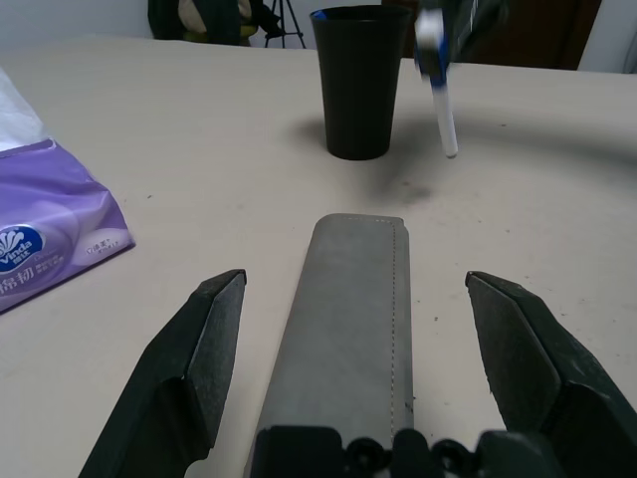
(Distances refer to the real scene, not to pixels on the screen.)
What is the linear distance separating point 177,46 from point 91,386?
0.841 meters

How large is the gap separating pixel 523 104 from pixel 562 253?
301 mm

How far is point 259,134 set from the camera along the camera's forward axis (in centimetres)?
42.5

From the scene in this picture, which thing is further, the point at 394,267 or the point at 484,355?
the point at 394,267

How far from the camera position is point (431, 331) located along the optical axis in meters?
0.207

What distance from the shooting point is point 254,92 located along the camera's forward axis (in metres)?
0.549

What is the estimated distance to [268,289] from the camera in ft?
0.770

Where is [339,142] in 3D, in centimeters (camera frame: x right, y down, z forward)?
(2.0, -9.2, 36.6)

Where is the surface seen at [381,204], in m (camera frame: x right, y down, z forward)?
(0.050, -0.029, 0.308)

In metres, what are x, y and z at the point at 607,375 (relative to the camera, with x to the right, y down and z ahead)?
(0.056, 0.026, 0.074)

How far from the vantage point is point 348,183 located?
33.5cm

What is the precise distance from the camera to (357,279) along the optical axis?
0.667 feet

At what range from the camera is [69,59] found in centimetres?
77.6

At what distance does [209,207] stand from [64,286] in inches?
4.49

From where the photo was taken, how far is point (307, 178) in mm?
343

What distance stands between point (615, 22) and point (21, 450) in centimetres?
258.2

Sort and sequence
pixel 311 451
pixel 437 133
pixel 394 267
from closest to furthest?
1. pixel 311 451
2. pixel 394 267
3. pixel 437 133

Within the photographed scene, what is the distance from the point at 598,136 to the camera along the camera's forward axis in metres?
0.393

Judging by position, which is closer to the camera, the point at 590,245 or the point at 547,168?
the point at 590,245

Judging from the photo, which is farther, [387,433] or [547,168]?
[547,168]

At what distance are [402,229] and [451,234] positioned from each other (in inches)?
2.29

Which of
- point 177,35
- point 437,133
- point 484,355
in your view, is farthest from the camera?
point 177,35

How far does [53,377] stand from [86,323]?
35mm
